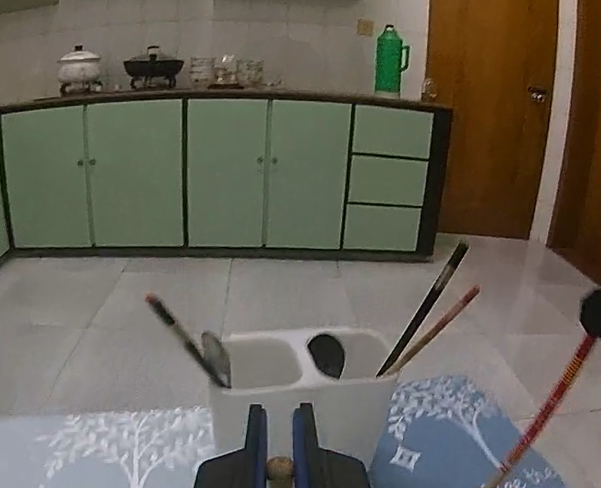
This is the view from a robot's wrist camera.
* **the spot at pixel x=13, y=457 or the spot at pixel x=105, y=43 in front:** The spot at pixel x=13, y=457
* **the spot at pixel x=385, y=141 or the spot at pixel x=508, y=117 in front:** The spot at pixel x=385, y=141
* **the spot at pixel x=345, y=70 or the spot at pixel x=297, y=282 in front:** The spot at pixel x=297, y=282
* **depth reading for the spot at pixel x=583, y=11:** 7.4 ft
